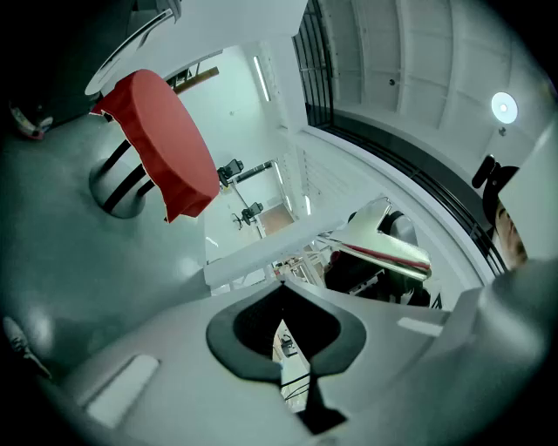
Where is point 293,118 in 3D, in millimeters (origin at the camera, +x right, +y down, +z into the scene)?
(288, -2368, 2584)

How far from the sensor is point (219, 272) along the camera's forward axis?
4.166ft

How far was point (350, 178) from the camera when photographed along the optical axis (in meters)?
2.074

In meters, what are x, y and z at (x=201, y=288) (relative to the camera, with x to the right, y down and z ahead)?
(-0.817, 0.712, 1.152)

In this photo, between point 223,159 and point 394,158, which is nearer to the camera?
point 394,158

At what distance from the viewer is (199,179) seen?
675 mm

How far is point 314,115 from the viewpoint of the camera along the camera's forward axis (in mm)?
2875

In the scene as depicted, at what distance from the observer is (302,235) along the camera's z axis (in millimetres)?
1334

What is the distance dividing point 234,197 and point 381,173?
4.715m

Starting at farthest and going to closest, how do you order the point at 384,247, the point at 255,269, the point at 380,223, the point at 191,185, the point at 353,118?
the point at 353,118 → the point at 255,269 → the point at 191,185 → the point at 380,223 → the point at 384,247

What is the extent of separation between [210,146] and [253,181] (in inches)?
79.53

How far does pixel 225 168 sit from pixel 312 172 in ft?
8.541

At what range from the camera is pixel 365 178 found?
174.2 centimetres

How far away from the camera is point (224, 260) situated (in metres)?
1.327

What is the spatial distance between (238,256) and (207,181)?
0.821 meters

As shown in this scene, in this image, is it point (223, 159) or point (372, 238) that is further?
point (223, 159)

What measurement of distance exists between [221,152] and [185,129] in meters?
3.504

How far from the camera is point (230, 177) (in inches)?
149.70

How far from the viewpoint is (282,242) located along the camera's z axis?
1.326m

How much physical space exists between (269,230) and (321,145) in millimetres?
3874

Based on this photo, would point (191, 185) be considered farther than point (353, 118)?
No

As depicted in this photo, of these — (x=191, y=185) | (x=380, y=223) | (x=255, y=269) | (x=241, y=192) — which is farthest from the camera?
(x=241, y=192)

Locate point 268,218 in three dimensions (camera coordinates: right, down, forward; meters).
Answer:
(-0.563, -0.091, 5.760)
